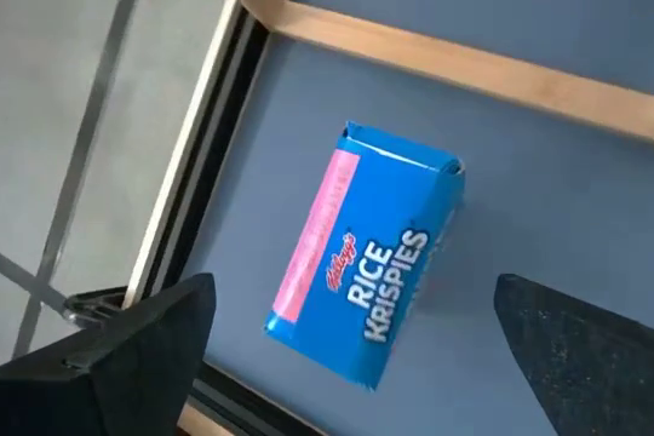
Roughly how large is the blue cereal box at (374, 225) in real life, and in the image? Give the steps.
True size ≈ 7.1 cm
Edge pixels: (314, 359), (412, 142)
Size in pixels = √((412 − 314)² + (359 − 142)²) = 238 px
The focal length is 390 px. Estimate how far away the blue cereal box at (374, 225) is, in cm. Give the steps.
Depth = focal length × true size ÷ size in pixels = 390 × 7.1 ÷ 238 = 11.6 cm
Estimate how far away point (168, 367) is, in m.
0.081
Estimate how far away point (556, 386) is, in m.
0.083
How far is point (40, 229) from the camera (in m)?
1.328
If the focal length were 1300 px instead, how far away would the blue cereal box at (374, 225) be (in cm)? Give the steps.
Depth = focal length × true size ÷ size in pixels = 1300 × 7.1 ÷ 238 = 38.8 cm
